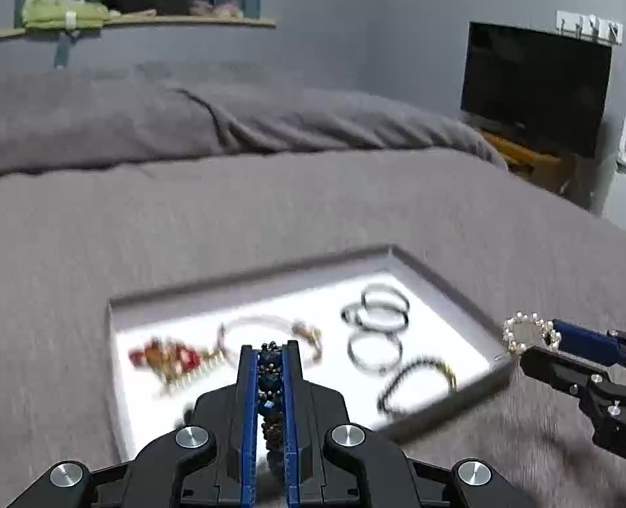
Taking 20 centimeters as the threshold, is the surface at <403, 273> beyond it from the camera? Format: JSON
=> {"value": true}
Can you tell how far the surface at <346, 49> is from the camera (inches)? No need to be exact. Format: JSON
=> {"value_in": 98}
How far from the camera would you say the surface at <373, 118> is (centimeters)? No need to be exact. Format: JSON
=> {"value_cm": 92}
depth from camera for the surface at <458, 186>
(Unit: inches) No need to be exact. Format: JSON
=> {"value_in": 29}
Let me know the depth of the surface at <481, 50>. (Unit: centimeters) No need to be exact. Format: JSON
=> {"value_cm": 156}
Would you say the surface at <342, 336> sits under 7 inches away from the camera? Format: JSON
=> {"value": false}
